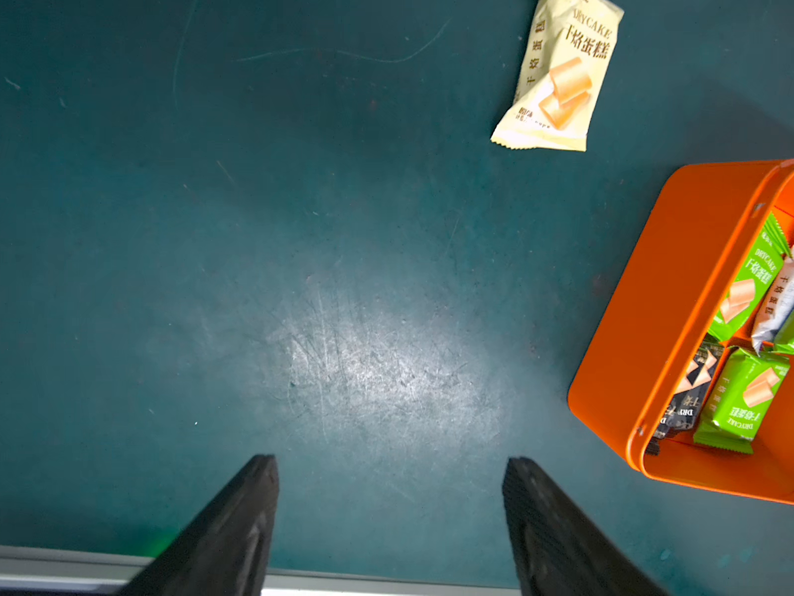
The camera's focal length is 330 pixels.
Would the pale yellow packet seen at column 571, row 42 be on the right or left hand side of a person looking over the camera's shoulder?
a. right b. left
a. right
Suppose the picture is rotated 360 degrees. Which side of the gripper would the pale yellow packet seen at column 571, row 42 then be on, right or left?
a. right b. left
a. right
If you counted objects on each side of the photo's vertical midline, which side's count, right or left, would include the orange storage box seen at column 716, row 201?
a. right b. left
a. right
